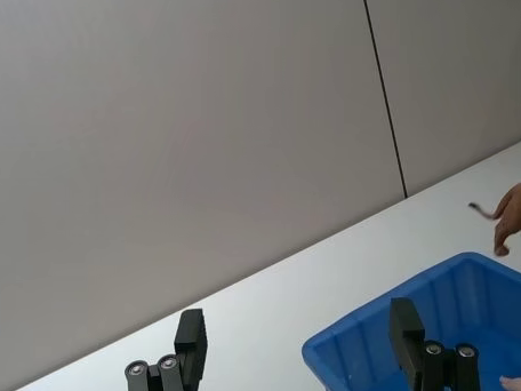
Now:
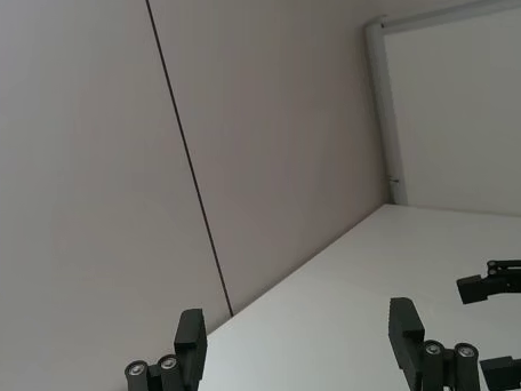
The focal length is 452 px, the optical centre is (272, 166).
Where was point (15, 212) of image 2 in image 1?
[232, 79]
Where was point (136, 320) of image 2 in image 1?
[321, 183]
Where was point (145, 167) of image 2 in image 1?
[334, 49]
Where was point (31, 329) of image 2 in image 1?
[242, 175]
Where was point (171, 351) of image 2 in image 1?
[350, 216]
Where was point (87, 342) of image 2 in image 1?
[282, 193]
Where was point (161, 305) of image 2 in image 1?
[343, 175]
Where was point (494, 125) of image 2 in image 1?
out of view
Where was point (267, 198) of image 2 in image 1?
[451, 88]
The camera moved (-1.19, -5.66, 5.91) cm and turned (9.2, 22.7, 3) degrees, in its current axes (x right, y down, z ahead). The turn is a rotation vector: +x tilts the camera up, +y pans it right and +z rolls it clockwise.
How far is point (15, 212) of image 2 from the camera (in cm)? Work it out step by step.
Match in image 1: (232, 79)
Lens distortion: small
With the camera's turn undone = (232, 79) rotated by (-9.2, -22.7, -3) degrees = (33, 155)
Disparity in y = 155 - 212 = -57 px
Pixels from centre = 155 - 166 = -11 px
Depth = (focal length * move down - pixels from centre * move ahead) / disparity = (452 * (-5.66) - (-11) * 5.91) / (-57) = (-2558.32 - (-65.01)) / (-57) = -2493.31 / (-57) = 43.7 cm
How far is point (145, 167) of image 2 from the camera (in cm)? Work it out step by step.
Match in image 1: (334, 49)
Lens distortion: small
With the camera's turn undone = (334, 49) rotated by (-9.2, -22.7, -3) degrees = (148, 124)
Disparity in y = 124 - 167 = -43 px
Pixels from centre = 124 - 166 = -42 px
Depth = (focal length * move down - pixels from centre * move ahead) / disparity = (452 * (-5.66) - (-42) * 5.91) / (-43) = (-2558.32 - (-248.22)) / (-43) = -2310.1 / (-43) = 53.7 cm
